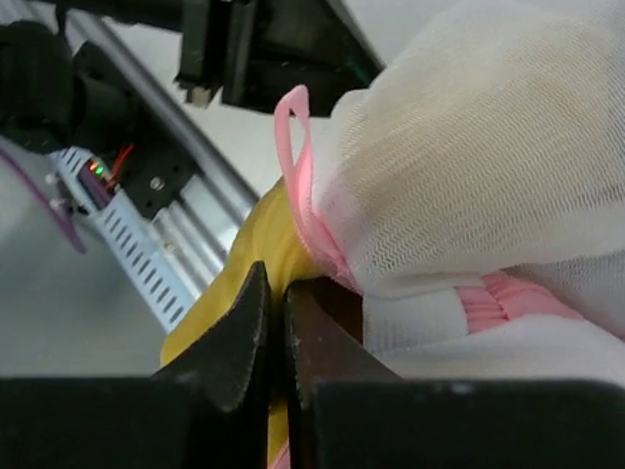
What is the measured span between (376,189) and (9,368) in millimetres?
556

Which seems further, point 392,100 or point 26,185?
point 26,185

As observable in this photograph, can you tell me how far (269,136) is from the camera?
439 mm

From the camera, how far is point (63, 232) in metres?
0.540

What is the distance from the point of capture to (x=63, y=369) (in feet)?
1.716

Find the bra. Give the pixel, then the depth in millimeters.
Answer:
(488, 137), 142 millimeters

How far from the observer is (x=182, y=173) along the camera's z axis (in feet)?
1.517

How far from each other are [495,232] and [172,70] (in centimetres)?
42.0

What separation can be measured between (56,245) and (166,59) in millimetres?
214

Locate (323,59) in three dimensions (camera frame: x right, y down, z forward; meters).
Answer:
(0.005, -0.078, 0.244)

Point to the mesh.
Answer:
(502, 168)

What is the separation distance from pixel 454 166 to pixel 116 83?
44.4 cm

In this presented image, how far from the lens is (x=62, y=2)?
0.227m

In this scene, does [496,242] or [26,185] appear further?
[26,185]

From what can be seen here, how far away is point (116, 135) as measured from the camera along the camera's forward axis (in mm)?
477

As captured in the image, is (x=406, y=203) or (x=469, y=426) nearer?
(x=469, y=426)

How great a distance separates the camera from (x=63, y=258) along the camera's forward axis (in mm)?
537

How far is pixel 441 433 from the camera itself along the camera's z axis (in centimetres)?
3.3

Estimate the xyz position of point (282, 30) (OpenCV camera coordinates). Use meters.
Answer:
(-0.013, -0.088, 0.235)
